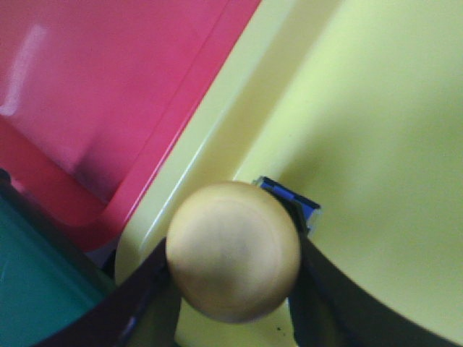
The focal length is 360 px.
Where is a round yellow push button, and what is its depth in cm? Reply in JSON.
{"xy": [234, 251], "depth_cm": 9.6}
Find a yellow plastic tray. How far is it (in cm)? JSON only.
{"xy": [376, 144], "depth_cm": 17.0}
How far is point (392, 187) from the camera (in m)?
0.166
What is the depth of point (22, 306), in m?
0.143
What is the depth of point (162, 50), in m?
0.214
